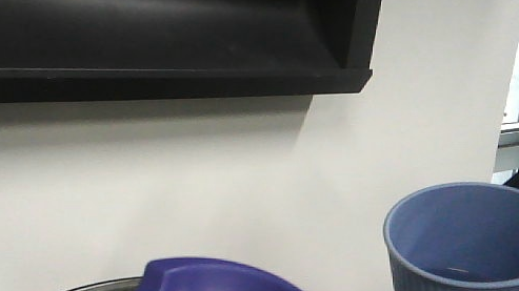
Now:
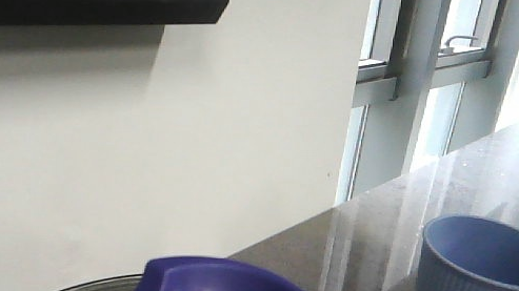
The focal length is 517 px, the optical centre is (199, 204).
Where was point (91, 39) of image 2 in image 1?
[254, 107]
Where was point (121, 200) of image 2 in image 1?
[267, 239]
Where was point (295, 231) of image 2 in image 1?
hidden
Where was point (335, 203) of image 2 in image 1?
hidden
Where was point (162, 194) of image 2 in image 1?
[302, 238]
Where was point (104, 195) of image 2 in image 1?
[254, 234]
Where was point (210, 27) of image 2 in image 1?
[354, 96]
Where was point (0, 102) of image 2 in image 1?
[184, 154]
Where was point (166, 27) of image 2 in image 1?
[314, 96]
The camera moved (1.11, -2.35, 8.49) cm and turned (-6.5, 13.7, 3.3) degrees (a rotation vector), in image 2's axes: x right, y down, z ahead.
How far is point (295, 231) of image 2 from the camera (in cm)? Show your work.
Match in image 1: hidden, so can't triangulate
Depth: about 73.1 cm
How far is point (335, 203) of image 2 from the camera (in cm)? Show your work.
Match in image 1: hidden, so can't triangulate
Depth: about 83.7 cm
